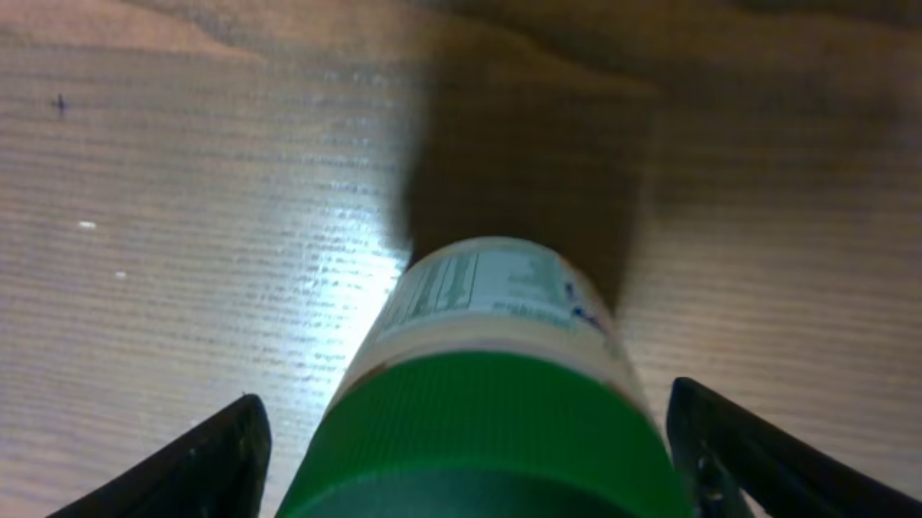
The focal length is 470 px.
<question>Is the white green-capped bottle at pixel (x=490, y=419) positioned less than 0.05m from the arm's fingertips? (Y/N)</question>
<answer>Y</answer>
